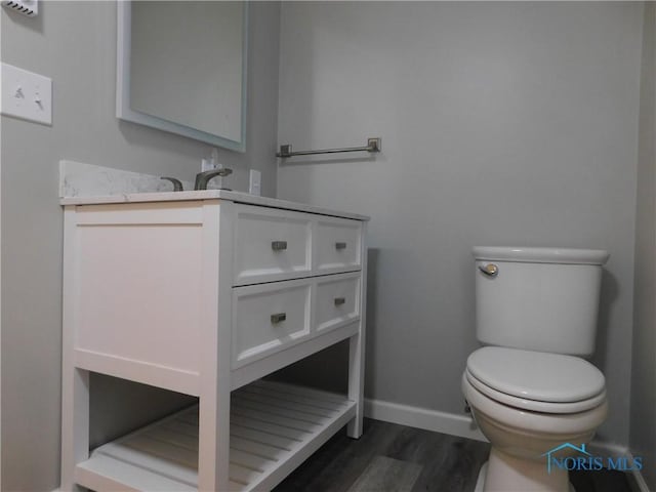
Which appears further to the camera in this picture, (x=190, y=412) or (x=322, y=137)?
(x=322, y=137)

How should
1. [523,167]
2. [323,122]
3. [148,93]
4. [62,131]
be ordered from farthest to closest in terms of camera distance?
[323,122], [523,167], [148,93], [62,131]

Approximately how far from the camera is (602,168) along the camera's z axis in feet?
5.00

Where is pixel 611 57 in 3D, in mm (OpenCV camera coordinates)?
(997, -661, 1508)

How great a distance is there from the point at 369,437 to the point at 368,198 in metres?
0.99

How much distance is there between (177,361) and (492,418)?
807mm

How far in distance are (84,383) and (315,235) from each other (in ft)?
2.48

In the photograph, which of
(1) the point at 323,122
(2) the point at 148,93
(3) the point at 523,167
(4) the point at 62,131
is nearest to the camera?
(4) the point at 62,131

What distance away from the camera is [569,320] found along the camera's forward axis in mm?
1405

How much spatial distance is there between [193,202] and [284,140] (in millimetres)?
1193

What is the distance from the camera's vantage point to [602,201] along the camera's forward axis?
152 cm

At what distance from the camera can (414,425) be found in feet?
5.91

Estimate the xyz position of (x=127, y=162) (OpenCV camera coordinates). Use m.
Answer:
(-0.62, -0.26, 1.32)

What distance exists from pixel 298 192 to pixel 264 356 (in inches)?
43.0

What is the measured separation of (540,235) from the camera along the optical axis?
160cm

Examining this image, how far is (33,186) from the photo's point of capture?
107cm

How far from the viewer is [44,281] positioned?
1111mm

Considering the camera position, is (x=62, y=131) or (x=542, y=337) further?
(x=542, y=337)

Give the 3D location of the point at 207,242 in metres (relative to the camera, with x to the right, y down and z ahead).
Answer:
(-0.26, -0.01, 0.94)

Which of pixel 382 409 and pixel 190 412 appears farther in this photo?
pixel 382 409

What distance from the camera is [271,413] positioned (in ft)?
5.07

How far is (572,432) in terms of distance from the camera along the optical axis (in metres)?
1.04

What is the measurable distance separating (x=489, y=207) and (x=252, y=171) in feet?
3.33
